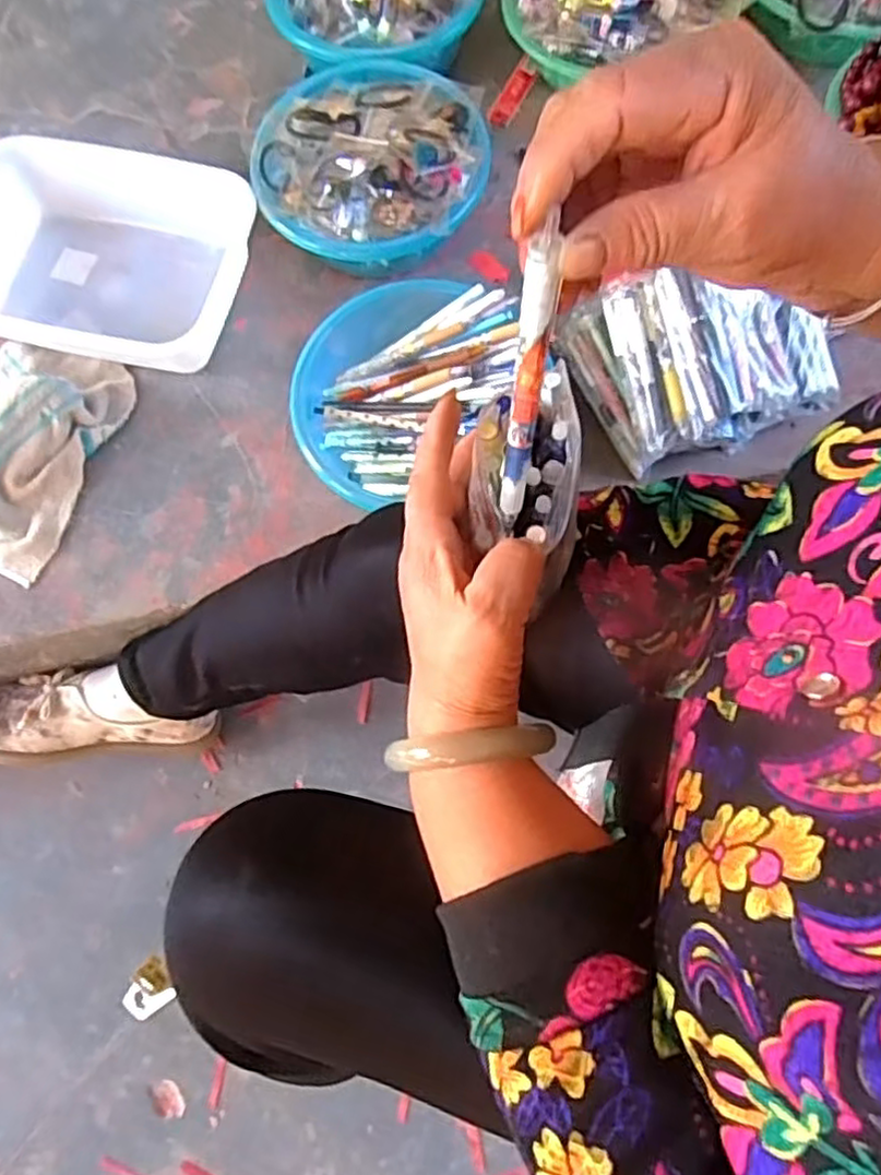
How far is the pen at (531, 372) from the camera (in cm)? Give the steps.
Opposite edges: (549, 213), (512, 530)
True span across the line of sight ~ 12.0 cm
Apparent span = sqrt((549 - 512)**2 + (530 - 213)**2) = 319 px
Focal length ~ 740 px
Distance = focal length * true span / apparent span = 740 * 12.0 / 319 = 27.8 cm
